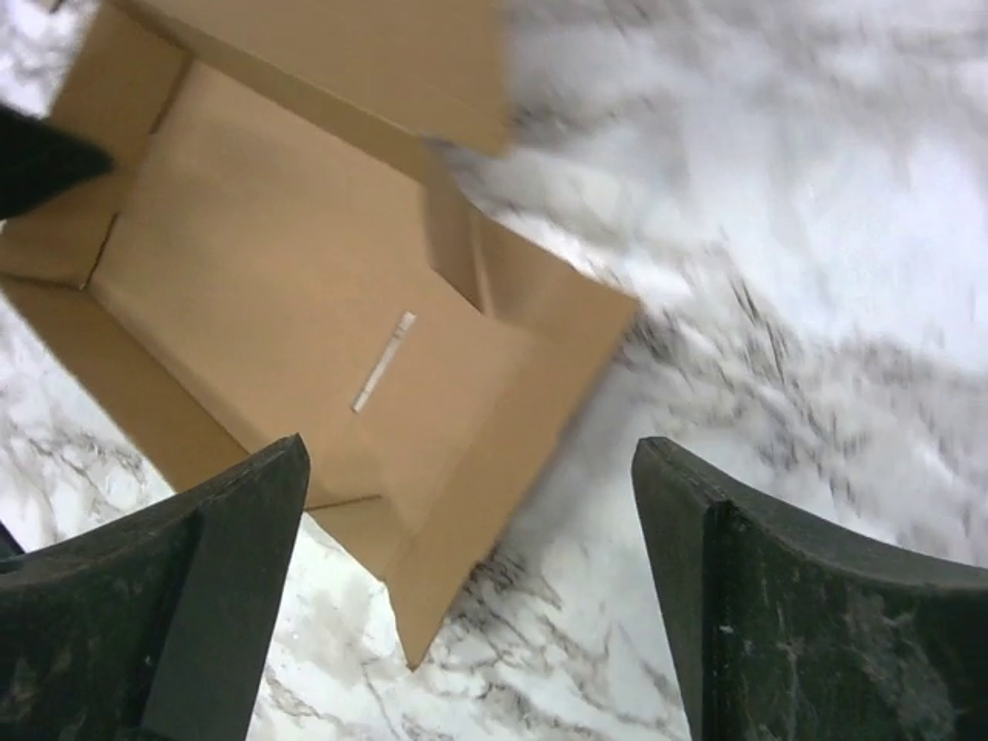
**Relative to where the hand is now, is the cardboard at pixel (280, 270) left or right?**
left

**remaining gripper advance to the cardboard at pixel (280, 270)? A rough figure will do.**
0.19 meters

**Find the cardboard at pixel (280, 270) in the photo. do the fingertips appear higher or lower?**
lower

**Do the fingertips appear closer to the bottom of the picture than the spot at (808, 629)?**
no

